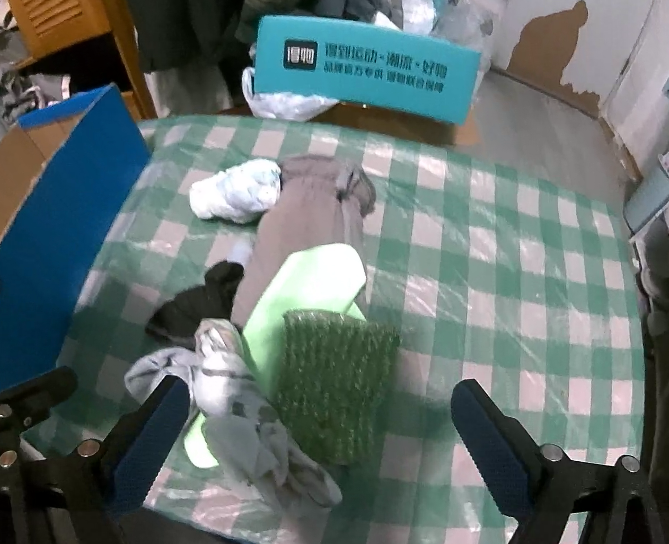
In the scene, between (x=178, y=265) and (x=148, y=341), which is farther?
(x=178, y=265)

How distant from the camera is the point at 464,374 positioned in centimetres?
24.9

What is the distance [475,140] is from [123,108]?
0.59 meters

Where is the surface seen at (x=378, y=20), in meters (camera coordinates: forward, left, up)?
(0.392, -0.072, 0.390)

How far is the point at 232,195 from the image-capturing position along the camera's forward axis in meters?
0.26

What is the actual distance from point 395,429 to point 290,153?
0.938ft

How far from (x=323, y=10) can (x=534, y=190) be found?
16.39 inches

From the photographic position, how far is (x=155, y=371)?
190 mm

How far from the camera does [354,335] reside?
8.40 inches

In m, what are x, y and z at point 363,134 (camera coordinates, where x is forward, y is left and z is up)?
(0.338, -0.033, 0.151)

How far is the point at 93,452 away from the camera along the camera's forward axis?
0.183 feet

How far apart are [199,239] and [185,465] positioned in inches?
7.77

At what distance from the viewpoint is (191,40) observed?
466 mm

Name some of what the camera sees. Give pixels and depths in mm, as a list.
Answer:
- grey socks [237,399]: 176 mm

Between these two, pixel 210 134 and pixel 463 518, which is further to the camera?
pixel 210 134

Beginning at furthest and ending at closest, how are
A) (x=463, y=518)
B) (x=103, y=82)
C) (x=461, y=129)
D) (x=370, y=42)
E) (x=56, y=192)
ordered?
(x=103, y=82) > (x=461, y=129) > (x=370, y=42) > (x=56, y=192) > (x=463, y=518)

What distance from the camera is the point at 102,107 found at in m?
0.23

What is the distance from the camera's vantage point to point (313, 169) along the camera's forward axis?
10.28 inches
